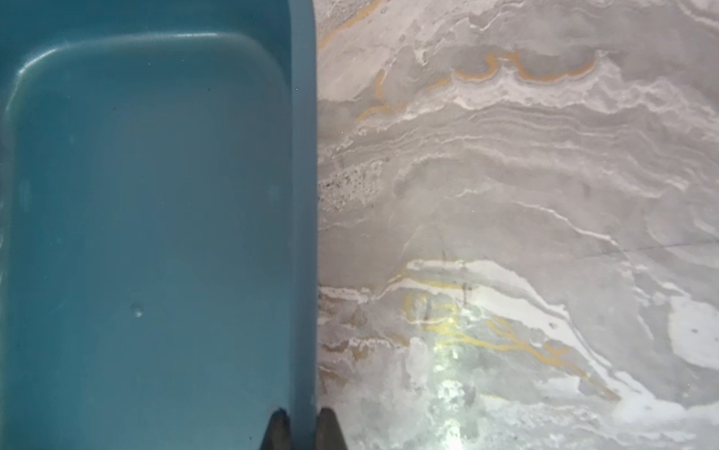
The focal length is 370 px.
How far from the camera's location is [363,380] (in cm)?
14.9

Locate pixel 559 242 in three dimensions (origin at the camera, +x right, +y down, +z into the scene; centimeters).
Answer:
(7.2, 0.6, 15.1)

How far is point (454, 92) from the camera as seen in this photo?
0.500ft

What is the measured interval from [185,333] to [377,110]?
113 mm

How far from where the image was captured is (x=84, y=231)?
0.14 m

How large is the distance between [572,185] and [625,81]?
0.133 ft

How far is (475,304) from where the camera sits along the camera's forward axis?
150mm

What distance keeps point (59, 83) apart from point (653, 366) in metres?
0.25

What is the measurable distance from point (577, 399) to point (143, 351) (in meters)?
0.17

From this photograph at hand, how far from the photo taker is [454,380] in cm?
14.9

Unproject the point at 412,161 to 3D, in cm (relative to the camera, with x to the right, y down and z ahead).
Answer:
(2.0, -2.3, 15.2)

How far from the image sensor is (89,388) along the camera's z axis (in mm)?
144

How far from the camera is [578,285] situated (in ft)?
0.49

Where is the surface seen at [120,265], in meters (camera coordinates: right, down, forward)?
(-0.100, 0.016, 0.144)

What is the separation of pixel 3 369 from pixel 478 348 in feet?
0.66

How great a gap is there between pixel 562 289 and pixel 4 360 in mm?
231

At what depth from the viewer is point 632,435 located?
15.0cm

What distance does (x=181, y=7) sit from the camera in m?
0.13
